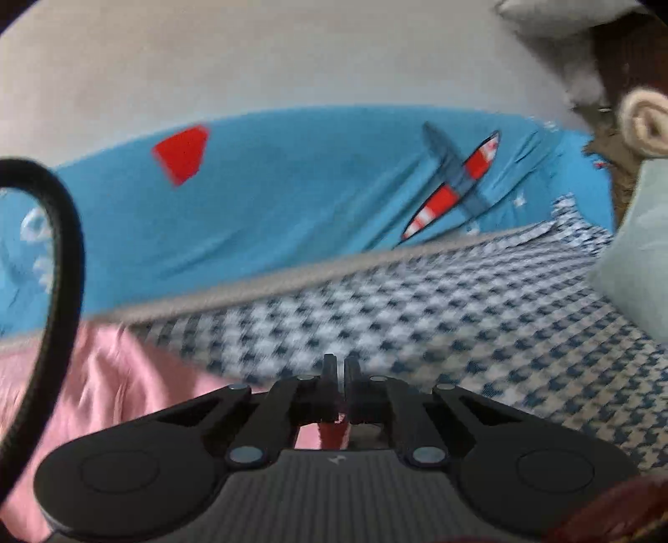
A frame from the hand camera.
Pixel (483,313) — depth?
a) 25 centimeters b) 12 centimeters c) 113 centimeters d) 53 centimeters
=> a)
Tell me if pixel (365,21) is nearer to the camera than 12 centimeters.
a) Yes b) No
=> b)
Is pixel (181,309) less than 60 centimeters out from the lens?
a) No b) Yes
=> b)
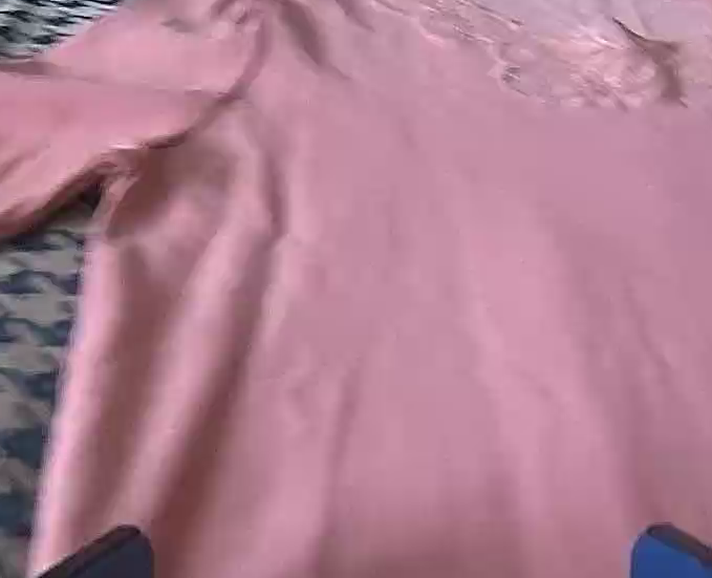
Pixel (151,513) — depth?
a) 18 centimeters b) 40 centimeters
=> a)
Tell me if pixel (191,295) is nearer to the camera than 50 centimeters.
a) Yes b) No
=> a)
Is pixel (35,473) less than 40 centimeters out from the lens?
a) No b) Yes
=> b)
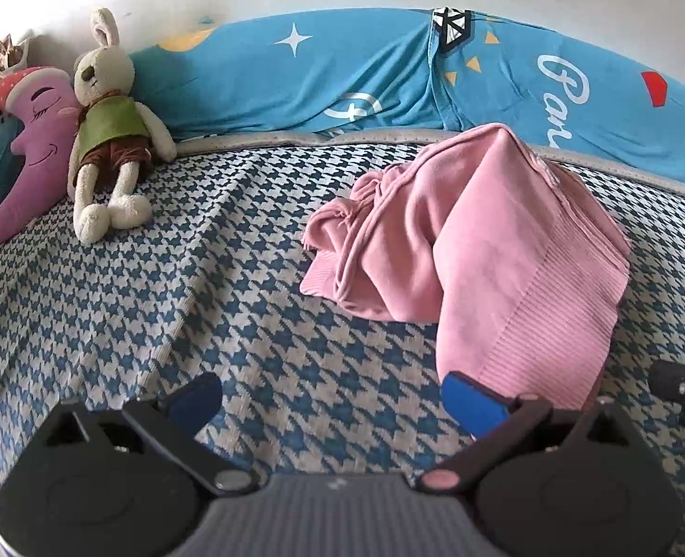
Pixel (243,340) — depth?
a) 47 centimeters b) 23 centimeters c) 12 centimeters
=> b)
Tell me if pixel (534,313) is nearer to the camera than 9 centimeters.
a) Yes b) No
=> b)
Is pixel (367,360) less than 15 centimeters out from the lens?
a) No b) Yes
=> a)
